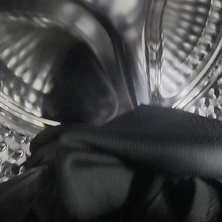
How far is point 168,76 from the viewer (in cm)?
26.3

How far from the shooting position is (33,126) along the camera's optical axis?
0.257m

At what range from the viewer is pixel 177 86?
284mm

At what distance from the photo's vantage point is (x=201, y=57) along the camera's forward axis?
26.6 cm

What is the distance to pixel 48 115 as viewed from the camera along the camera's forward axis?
26.7 centimetres

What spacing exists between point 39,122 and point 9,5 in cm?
19.5

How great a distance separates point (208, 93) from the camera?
0.859ft

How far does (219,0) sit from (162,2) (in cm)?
17.1

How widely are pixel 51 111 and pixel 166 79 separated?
0.704ft

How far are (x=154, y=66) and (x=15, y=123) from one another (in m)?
0.249

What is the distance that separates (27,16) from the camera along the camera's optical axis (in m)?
0.123

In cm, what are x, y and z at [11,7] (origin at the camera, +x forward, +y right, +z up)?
(14.0, -12.3, 12.1)

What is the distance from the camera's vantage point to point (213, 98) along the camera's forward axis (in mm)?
248

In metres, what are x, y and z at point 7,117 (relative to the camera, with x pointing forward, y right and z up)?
(0.231, -0.174, -0.015)

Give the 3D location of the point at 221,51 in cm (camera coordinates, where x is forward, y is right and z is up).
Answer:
(24.5, 21.8, 11.2)

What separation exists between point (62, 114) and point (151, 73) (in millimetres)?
166

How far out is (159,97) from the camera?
0.276 metres
